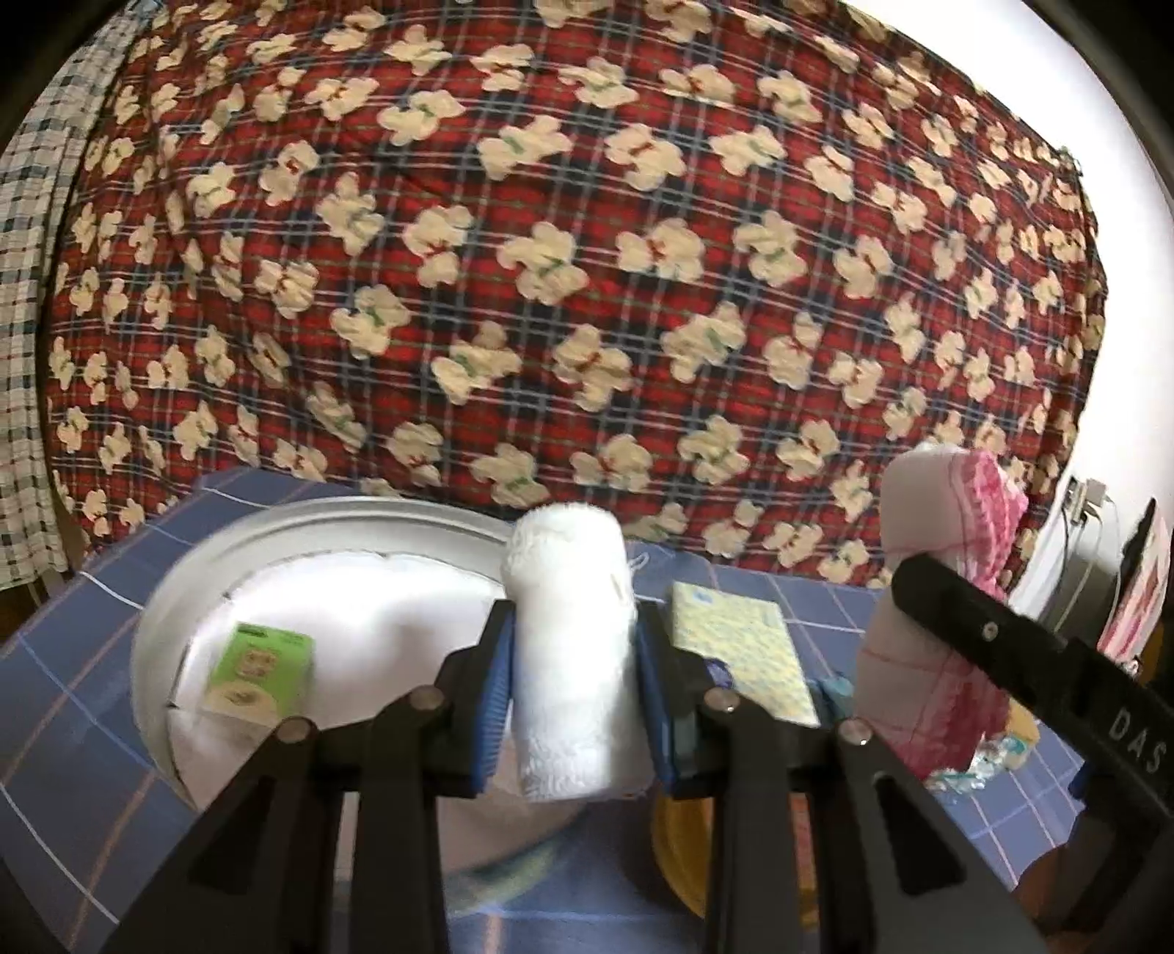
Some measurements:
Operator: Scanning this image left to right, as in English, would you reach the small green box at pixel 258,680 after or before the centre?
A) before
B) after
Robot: A
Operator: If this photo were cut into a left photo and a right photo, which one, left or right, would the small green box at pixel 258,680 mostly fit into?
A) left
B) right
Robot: A
